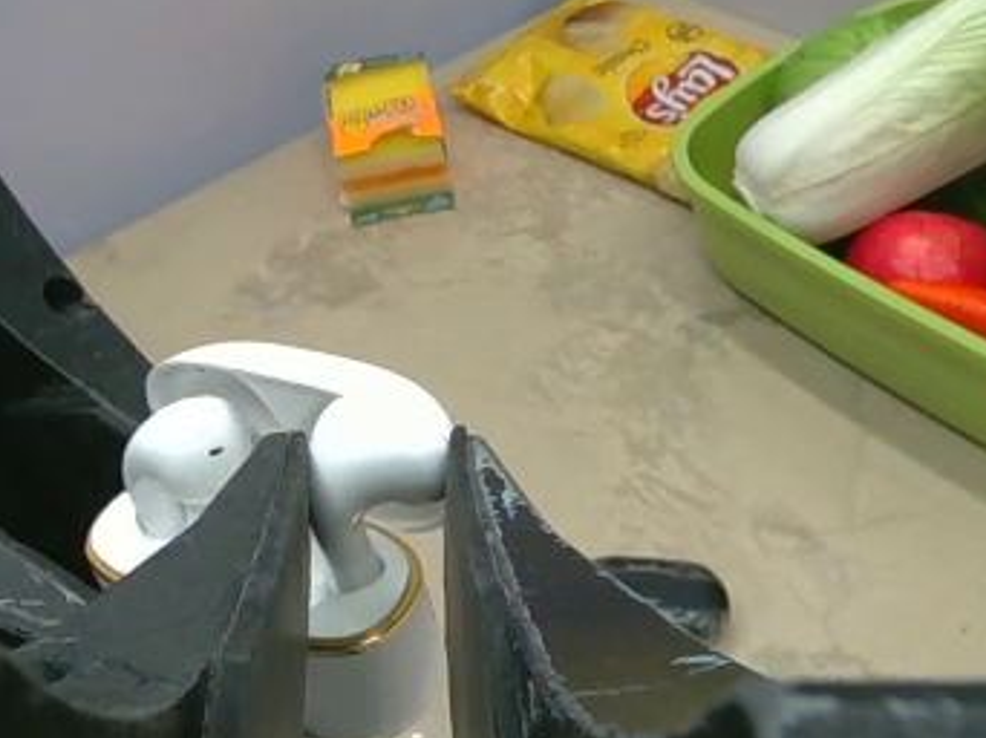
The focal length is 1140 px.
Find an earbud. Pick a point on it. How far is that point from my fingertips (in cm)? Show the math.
Where the fingertips would meet: pixel (378, 459), depth ≈ 14.9 cm
Earbud: pixel (188, 448), depth ≈ 15.6 cm
Forward = object depth - fingertip depth = 15.6 - 14.9 = 0.7 cm
Right of the fingertips ≈ -2.6 cm
Down from the fingertips ≈ -0.1 cm
Straight-line distance = sqrt(forward^2 + right^2 + down^2) = sqrt(0.7^2 + (-2.6)^2 + (-0.1)^2) = 2.7 cm
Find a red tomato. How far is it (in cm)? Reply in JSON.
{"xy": [915, 246], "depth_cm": 53.1}
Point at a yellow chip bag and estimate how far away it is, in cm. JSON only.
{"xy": [601, 82], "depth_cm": 78.1}
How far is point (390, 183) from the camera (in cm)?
73.8
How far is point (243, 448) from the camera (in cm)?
15.8
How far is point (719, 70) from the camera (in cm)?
77.9
